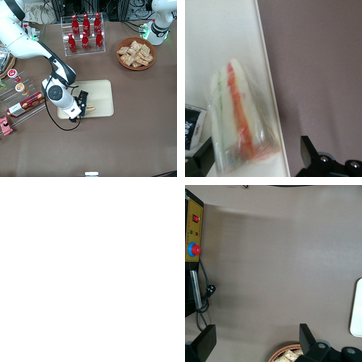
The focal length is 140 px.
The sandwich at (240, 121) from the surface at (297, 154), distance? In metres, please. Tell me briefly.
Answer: It's about 0.115 metres.
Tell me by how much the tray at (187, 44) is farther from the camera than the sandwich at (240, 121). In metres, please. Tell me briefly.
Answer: It's 0.064 metres farther away.
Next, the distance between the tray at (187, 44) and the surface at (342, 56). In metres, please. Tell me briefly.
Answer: Approximately 0.245 metres.
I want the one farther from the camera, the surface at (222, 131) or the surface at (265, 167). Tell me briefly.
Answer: The surface at (265, 167) is the farther one.
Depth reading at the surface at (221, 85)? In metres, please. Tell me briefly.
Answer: Estimated at 0.176 metres.
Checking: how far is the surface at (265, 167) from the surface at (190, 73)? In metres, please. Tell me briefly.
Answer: The distance is about 0.182 metres.
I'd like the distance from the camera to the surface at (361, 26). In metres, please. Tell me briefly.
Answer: It's roughly 0.230 metres from the lens.
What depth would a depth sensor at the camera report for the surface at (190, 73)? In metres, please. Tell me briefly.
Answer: Around 0.215 metres.
